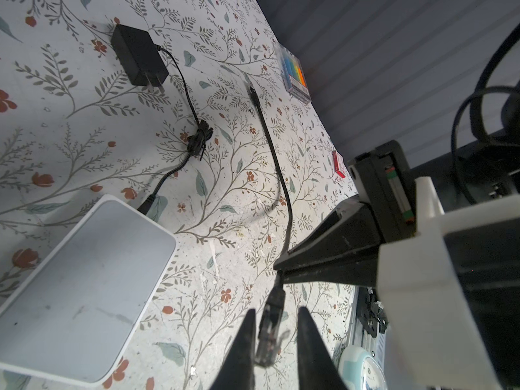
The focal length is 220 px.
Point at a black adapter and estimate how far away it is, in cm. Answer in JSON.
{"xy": [132, 44], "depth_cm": 23.0}
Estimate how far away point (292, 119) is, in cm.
51.7
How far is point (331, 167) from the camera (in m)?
0.598
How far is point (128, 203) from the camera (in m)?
0.200
